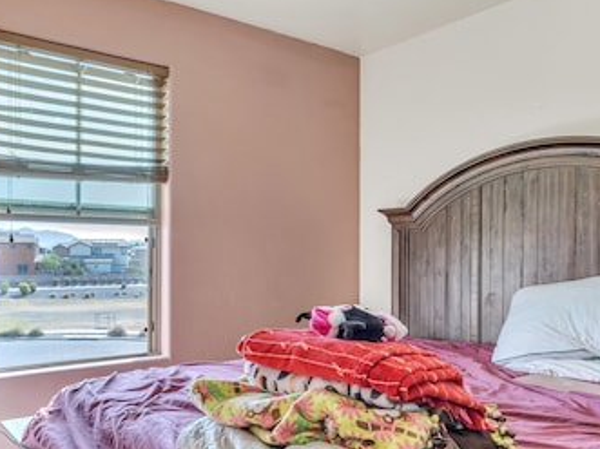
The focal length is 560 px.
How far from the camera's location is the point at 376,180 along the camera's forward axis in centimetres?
392

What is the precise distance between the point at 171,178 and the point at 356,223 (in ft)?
4.87

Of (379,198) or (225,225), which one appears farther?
(379,198)

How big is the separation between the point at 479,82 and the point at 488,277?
1126mm

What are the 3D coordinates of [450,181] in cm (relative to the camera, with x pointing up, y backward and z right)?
(23, -337, 83)

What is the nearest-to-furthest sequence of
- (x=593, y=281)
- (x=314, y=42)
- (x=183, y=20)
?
(x=593, y=281) → (x=183, y=20) → (x=314, y=42)

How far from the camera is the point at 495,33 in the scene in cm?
338

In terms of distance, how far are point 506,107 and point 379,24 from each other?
88 cm

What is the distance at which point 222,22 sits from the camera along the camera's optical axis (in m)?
3.29

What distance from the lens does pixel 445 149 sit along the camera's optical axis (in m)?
3.56

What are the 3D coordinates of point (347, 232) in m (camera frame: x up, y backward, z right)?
(-0.06, -3.92, 0.30)

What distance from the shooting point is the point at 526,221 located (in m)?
3.07

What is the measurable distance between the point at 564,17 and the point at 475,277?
1.39 metres

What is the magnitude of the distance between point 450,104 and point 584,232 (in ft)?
3.64

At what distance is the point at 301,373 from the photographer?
1.39m

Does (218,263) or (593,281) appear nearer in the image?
(593,281)

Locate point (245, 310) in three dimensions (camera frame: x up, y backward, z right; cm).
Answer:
(-52, -331, -34)

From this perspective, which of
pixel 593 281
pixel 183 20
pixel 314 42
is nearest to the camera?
pixel 593 281

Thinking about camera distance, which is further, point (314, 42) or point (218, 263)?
point (314, 42)

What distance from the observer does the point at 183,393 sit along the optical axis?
1.84 m

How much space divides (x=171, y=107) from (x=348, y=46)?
4.64ft

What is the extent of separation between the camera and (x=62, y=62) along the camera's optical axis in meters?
2.66

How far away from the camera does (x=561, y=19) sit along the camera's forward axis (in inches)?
123
